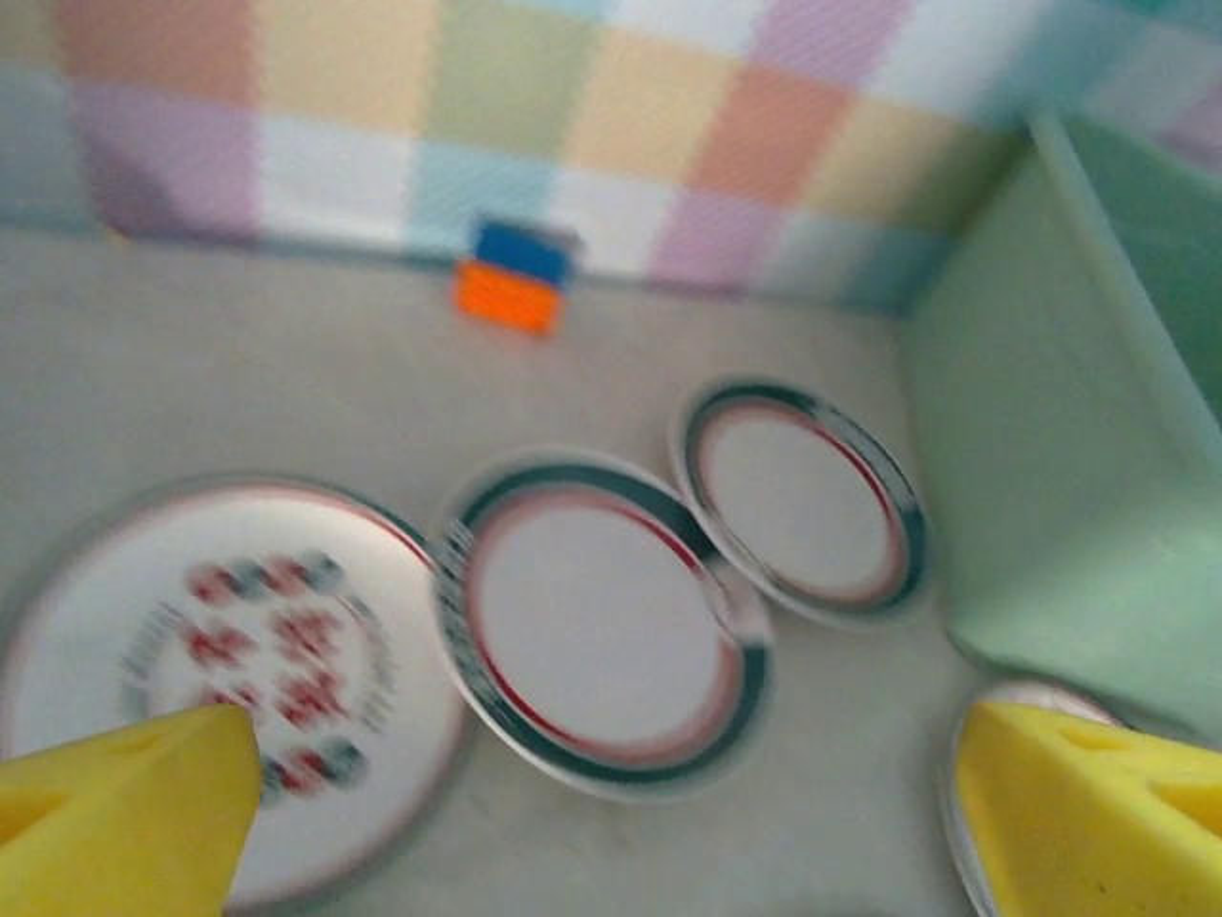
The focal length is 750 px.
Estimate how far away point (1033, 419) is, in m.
0.407
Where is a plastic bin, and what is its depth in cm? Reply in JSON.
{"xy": [1062, 344], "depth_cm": 39.5}
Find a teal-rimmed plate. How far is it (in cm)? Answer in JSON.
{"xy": [791, 488], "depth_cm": 48.0}
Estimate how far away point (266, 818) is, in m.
0.282
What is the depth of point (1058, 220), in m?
0.434
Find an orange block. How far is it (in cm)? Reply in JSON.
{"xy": [493, 295], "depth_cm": 46.7}
